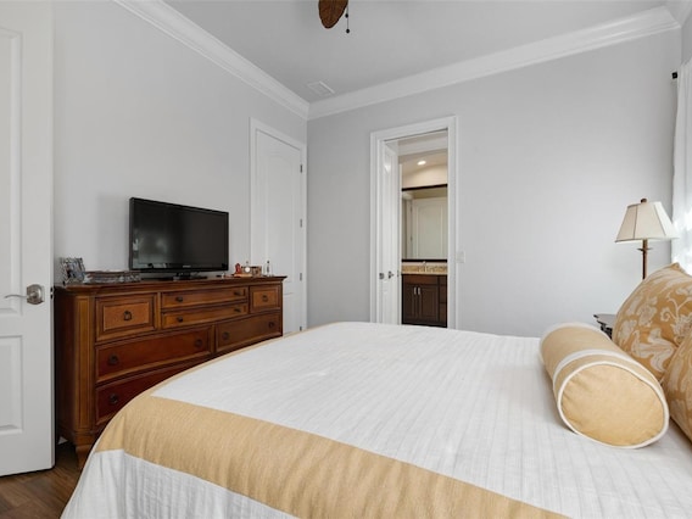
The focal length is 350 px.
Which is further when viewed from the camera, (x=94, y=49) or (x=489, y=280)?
(x=489, y=280)

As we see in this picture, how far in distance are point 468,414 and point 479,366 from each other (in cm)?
44

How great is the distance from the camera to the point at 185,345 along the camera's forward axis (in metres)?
2.25

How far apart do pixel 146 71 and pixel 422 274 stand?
445 cm

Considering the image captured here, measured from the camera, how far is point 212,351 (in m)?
2.43

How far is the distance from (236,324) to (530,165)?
2.80m

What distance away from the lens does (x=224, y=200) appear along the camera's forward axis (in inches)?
124

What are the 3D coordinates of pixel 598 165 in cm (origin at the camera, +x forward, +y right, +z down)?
(289, 203, -76)

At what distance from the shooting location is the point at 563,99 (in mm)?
3010

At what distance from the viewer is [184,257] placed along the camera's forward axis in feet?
8.41

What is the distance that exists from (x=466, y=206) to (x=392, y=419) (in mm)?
2868

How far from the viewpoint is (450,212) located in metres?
3.41

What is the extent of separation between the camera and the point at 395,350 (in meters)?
1.47

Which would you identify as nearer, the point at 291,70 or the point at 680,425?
the point at 680,425

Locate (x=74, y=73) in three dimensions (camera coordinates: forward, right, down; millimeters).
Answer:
(2124, -1653, -1132)

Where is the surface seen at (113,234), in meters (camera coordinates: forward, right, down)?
(2.31, -1.54, -0.17)

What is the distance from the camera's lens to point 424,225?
20.4 feet

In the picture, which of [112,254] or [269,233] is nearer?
[112,254]

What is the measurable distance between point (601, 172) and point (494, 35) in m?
1.41

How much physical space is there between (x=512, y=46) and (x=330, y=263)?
2661mm

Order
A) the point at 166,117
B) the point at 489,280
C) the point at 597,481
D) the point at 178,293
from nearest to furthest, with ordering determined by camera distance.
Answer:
1. the point at 597,481
2. the point at 178,293
3. the point at 166,117
4. the point at 489,280

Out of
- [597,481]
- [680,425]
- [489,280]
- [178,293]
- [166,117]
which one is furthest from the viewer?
[489,280]

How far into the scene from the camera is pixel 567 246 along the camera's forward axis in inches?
117
